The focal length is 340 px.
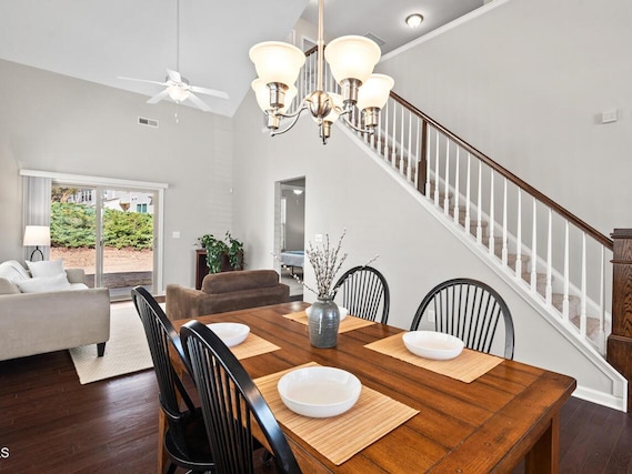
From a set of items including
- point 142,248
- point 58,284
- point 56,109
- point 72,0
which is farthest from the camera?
point 142,248

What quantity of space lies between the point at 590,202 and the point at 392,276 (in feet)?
6.83

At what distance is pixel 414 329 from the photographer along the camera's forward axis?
6.18 feet

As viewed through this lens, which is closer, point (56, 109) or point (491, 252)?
point (491, 252)

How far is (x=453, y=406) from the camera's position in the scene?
3.29ft

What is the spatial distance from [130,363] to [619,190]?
15.7ft

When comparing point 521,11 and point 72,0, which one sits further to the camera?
point 72,0

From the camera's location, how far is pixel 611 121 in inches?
123

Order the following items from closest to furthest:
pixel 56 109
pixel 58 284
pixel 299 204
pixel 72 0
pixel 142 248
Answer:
pixel 58 284 → pixel 72 0 → pixel 56 109 → pixel 142 248 → pixel 299 204

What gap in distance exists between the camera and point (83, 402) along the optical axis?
2.44m

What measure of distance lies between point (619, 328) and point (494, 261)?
3.04 feet

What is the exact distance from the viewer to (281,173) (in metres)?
5.73

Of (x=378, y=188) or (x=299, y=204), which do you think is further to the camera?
(x=299, y=204)

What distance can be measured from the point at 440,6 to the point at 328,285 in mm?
5636

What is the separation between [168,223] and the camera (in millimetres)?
6505

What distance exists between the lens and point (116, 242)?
20.1 ft

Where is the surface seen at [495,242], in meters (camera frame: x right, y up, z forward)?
(1.95, -0.06, 3.61)

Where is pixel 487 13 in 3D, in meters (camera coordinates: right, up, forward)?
(2.07, 2.70, 4.05)

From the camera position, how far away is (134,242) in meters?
6.30

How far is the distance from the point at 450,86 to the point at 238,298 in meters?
3.79

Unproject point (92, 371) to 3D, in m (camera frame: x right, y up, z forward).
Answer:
(-1.88, -1.13, 2.95)

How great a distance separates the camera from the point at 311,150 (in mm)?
5044

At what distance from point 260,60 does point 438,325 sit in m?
1.94
